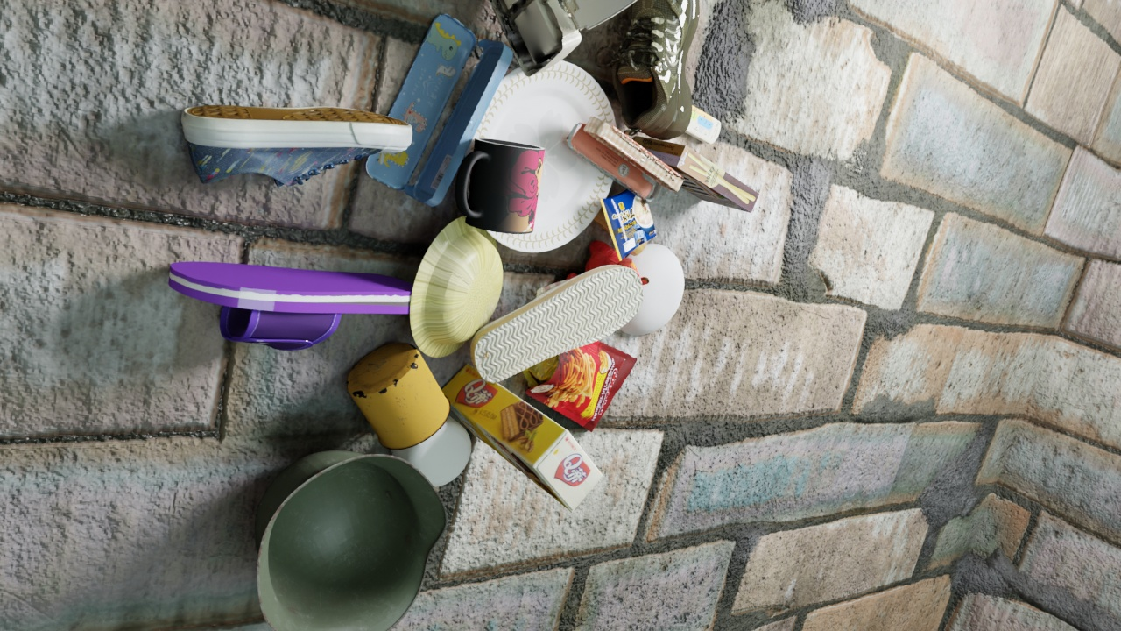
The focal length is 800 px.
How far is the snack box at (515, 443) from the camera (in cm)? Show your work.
Edges: (452, 377), (592, 490)
True span across the view ~ 23.3 cm
Span in the image = sqrt((592 - 452)**2 + (490 - 377)**2) = 180 px
Depth = focal length * true span / span in the image = 800 * 23.3 / 180 = 103.6 cm
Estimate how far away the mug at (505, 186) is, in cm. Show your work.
Edges: (501, 141), (501, 233)
True span across the view ~ 10.6 cm
Span in the image = 233 - 141 = 92 px
Depth = focal length * true span / span in the image = 800 * 10.6 / 92 = 92.2 cm
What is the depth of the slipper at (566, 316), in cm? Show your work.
Edges: (471, 356), (642, 285)
True span across the view ~ 24.9 cm
Span in the image = sqrt((642 - 471)**2 + (356 - 285)**2) = 185 px
Depth = focal length * true span / span in the image = 800 * 24.9 / 185 = 107.7 cm
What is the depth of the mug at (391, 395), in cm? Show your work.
Edges: (371, 351), (427, 439)
True span across the view ~ 13.0 cm
Span in the image = sqrt((427 - 371)**2 + (439 - 351)**2) = 104 px
Depth = focal length * true span / span in the image = 800 * 13.0 / 104 = 100.0 cm
